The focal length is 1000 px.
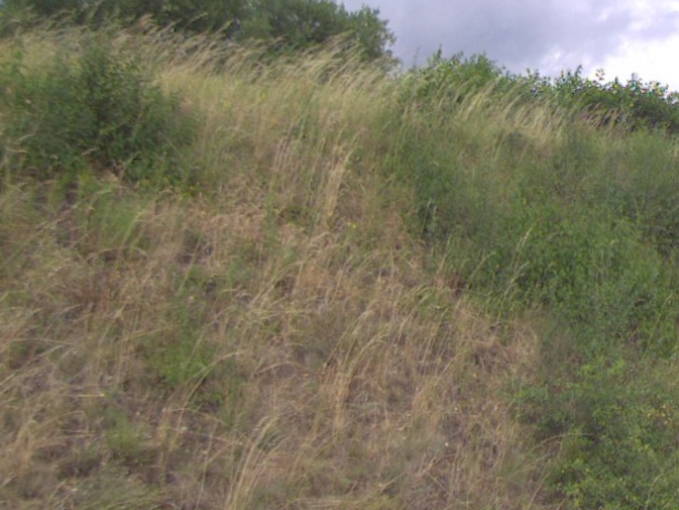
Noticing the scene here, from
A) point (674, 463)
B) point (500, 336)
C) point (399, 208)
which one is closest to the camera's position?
point (674, 463)

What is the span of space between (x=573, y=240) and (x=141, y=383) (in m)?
4.81

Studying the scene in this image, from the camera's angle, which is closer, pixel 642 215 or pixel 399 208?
pixel 399 208

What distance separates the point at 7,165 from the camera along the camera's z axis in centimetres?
845

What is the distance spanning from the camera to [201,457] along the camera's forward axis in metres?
6.57

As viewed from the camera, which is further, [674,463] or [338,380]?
[674,463]

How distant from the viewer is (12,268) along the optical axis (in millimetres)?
7647

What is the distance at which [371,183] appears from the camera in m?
10.7

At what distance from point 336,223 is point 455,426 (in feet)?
9.01

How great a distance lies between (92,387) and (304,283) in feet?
7.05

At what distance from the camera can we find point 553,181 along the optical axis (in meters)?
12.5

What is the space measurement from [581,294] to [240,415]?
13.0 feet

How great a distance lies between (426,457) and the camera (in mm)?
7186

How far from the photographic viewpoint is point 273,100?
11.9 m

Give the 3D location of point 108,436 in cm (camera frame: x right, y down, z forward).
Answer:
(-135, 106, 647)

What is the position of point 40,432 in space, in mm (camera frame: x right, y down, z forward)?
(-1696, 1011, 6343)

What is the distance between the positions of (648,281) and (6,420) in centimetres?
519

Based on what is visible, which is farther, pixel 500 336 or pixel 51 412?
pixel 500 336

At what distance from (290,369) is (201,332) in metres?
0.73

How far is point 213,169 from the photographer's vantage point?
9428mm

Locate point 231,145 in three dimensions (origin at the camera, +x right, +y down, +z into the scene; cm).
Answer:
(-100, -102, 1036)

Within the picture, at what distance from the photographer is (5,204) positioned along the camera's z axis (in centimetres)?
811

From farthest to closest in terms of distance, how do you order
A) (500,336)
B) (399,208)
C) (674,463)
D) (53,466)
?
(399,208) → (500,336) → (674,463) → (53,466)
